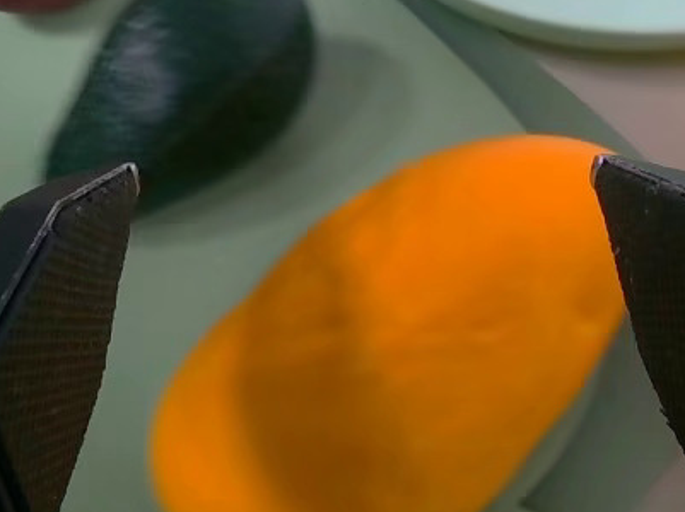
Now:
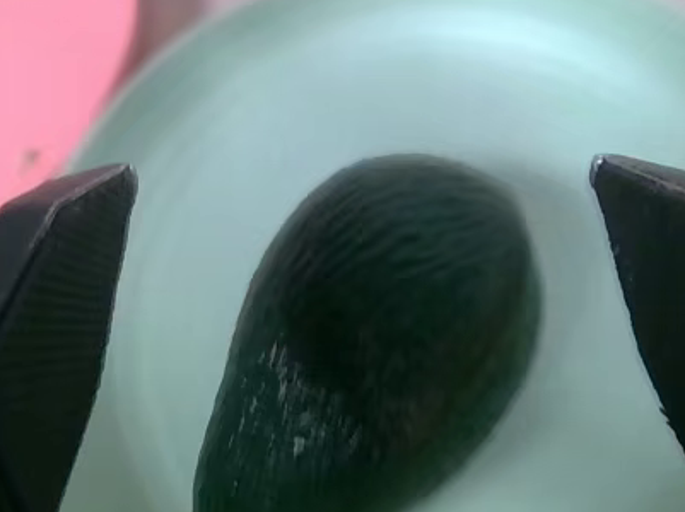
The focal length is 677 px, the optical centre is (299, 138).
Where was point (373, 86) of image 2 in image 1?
out of view
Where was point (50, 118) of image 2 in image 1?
out of view
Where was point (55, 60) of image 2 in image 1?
out of view
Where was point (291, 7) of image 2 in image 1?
out of view
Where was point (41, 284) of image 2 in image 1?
on the gripper
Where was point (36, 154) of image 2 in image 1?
out of view
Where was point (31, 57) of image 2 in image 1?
out of view
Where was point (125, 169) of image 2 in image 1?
on the gripper
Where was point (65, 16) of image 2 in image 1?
out of view
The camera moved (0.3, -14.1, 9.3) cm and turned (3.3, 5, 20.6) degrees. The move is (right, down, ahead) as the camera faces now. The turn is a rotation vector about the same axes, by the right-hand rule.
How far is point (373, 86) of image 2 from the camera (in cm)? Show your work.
Same point in image 1: out of view, so can't triangulate
Estimated depth: about 20.5 cm
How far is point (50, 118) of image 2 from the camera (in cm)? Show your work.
Same point in image 1: out of view, so can't triangulate
Estimated depth: about 23.2 cm
